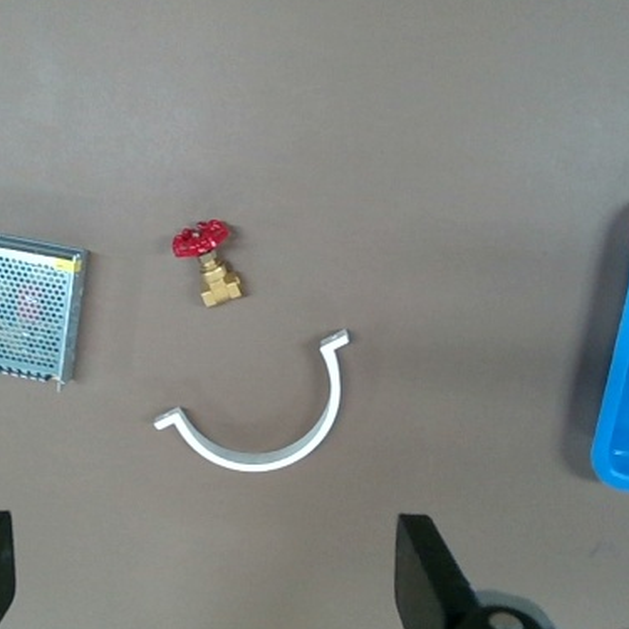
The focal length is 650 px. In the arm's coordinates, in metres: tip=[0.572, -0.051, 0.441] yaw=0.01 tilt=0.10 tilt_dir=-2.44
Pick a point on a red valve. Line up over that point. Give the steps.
Red valve: pixel (200, 239)
Where the gripper would land: (271, 298)
Gap right in the picture ≈ -0.059 m
Gap up in the picture ≈ 0.058 m
Picture right, in the arm's axes = (cos(yaw), sin(yaw)) = (cos(0.01), sin(0.01)) = (1.000, 0.010)
Picture up, in the arm's axes = (-sin(yaw), cos(yaw)) = (-0.010, 1.000)
Move = gap right × picture right + gap up × picture up = -0.059 × (1.000, 0.010) + 0.058 × (-0.010, 1.000) = (-0.060, 0.057) m
Goal = tip + move = (0.572, -0.051) + (-0.060, 0.057) = (0.512, 0.006) m
Length of the move = √((-0.060)² + 0.057²) = 0.083 m
Lined up to begin with (within 0.02 m)? 0.083 ≥ 0.02, so no
